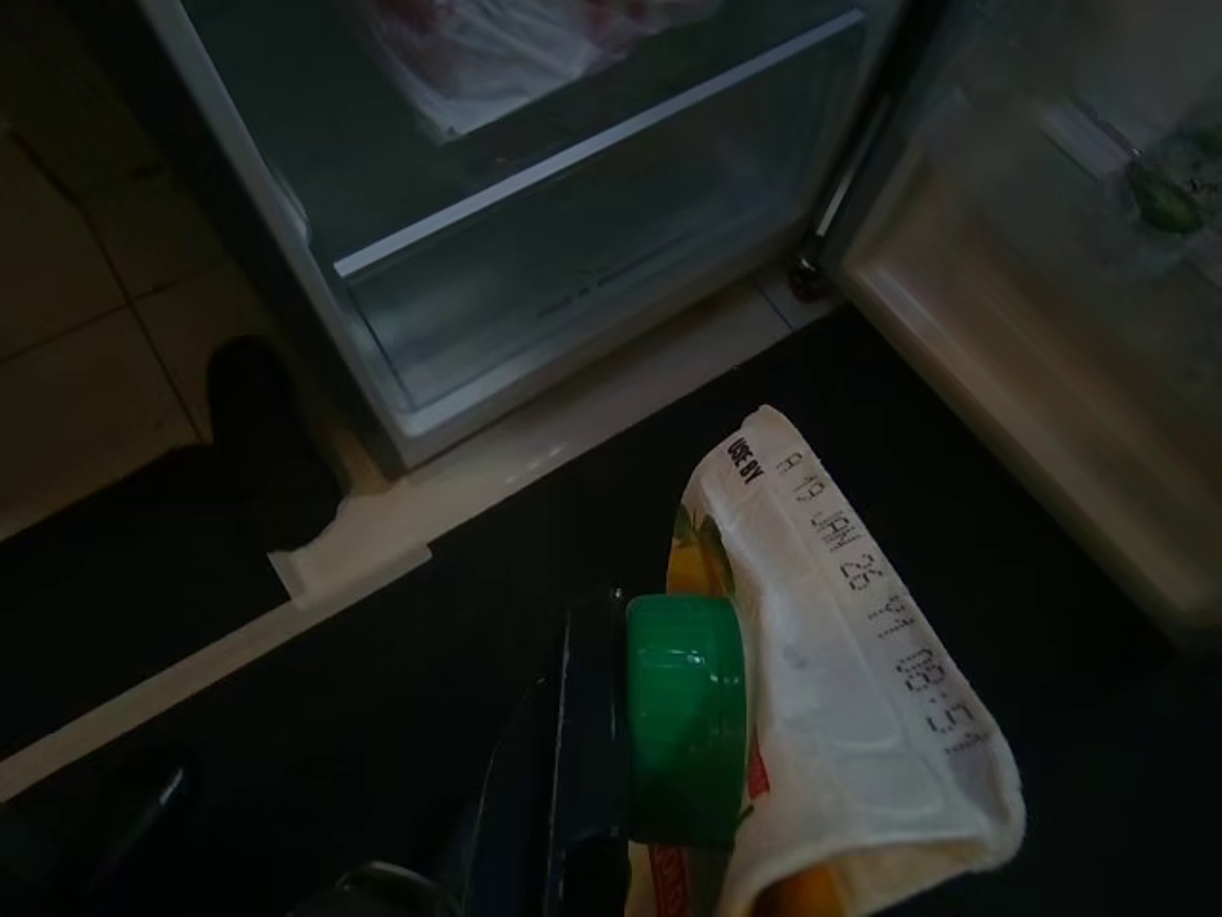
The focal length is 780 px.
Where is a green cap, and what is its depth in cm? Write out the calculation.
Location: (684, 640)
Endpoints: (686, 597), (686, 845)
Size in pixels = 845 − 597 = 248 px
Actual size ≈ 2.6 cm
Depth = focal length × actual size ÷ size in pixels = 780 × 2.6 ÷ 248 = 8.2 cm
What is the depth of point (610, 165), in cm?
55.6
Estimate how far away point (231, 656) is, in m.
0.673
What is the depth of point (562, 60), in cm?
51.8
